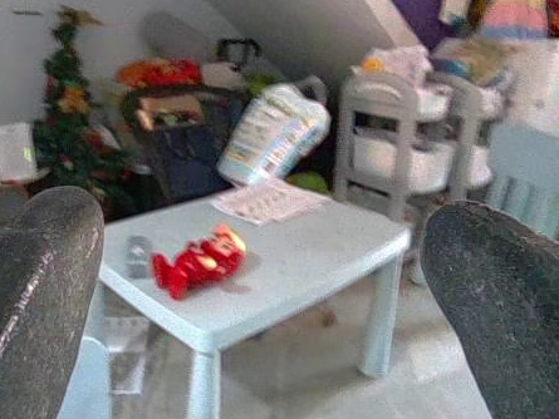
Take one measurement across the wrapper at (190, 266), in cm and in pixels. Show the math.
True size ≈ 18.6 cm
Opposite edges: (155, 282), (244, 243)
Apparent size = √((244 − 155)² + (282 − 243)²) = 97 px
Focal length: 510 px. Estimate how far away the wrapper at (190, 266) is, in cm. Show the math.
Depth = focal length × true size / apparent size = 510 × 18.6 / 97 = 97.8 cm
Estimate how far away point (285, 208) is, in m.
1.351
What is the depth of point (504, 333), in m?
0.076
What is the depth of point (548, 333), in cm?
6.8
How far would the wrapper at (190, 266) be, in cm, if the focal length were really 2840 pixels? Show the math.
Depth = focal length × true size / apparent size = 2840 × 18.6 / 97 = 544.6 cm
